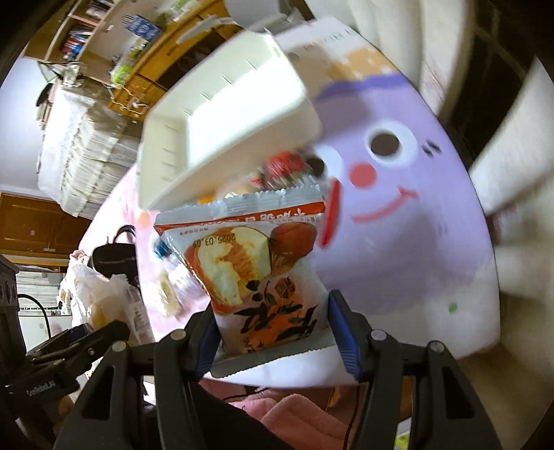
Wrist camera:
**Need depth of the cartoon-face mat at x=398, y=225 from the camera. In centimeters, please.**
20.5 centimetres

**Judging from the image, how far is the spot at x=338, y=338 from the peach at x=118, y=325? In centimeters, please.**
not in the image

